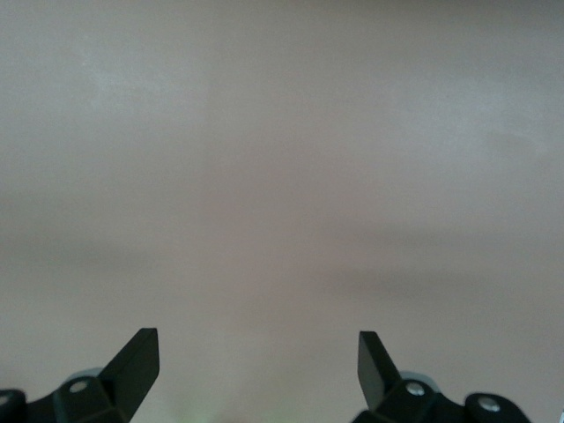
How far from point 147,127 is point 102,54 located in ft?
0.416

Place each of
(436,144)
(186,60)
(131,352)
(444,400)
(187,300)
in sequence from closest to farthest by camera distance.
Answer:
(444,400) < (131,352) < (186,60) < (436,144) < (187,300)

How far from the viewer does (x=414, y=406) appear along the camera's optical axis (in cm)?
9.6

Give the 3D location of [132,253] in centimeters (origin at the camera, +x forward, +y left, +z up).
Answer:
(58.7, 26.2, -7.0)

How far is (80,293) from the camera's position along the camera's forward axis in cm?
59.9

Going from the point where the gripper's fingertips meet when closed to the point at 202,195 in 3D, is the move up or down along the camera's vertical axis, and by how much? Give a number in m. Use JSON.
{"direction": "up", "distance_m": 0.089}

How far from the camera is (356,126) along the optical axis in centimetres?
55.4

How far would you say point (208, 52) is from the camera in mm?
526

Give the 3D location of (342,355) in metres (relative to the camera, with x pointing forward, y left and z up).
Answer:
(0.634, -0.108, -0.266)

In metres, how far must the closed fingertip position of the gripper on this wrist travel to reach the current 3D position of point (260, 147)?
0.427

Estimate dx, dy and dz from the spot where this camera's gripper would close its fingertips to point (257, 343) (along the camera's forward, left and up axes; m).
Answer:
(0.462, 0.038, -0.180)

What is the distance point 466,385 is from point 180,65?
77.3 centimetres

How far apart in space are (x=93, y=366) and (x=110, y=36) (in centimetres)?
57.3

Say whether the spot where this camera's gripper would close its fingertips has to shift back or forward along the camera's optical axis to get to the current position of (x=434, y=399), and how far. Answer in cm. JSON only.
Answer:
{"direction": "back", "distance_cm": 6.4}

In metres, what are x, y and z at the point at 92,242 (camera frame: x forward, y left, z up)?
(0.582, 0.330, -0.051)

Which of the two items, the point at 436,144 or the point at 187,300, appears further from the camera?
the point at 187,300

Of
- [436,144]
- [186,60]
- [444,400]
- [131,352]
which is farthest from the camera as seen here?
[436,144]

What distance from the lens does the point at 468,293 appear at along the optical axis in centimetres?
61.5

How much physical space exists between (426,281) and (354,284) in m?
0.129

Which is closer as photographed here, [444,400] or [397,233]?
[444,400]

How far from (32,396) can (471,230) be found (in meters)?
0.862

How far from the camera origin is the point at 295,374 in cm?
64.0

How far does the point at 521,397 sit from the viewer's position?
0.658 metres

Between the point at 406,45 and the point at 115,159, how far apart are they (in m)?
0.502

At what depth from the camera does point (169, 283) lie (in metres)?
0.599

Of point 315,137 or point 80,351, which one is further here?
point 80,351

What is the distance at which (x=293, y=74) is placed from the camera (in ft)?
1.759
